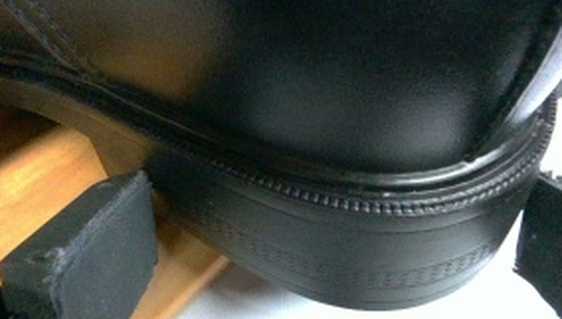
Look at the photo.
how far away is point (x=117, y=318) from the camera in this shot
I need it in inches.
Estimated at 3.1 inches.
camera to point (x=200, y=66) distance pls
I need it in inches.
2.6 inches, roughly.
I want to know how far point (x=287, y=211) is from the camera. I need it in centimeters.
I'd estimate 6.9 centimeters.
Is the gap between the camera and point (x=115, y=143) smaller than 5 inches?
Yes.
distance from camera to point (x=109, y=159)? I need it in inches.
Estimated at 4.1 inches.
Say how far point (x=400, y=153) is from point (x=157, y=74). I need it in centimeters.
My estimate is 4.1 centimeters.
